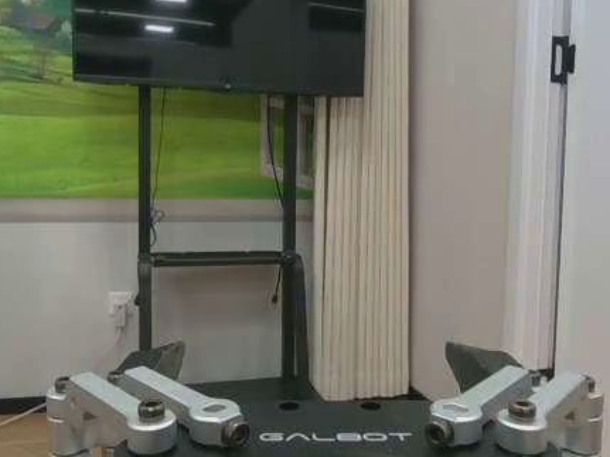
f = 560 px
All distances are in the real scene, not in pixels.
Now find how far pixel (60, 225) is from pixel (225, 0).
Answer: 0.97 meters
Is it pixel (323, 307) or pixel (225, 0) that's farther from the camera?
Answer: Pixel (323, 307)
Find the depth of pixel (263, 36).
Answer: 1.83 meters
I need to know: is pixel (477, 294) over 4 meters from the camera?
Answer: No
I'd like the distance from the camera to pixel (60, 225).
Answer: 1.94 meters
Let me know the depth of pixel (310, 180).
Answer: 2.16 meters
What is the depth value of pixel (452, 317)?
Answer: 1.91 meters
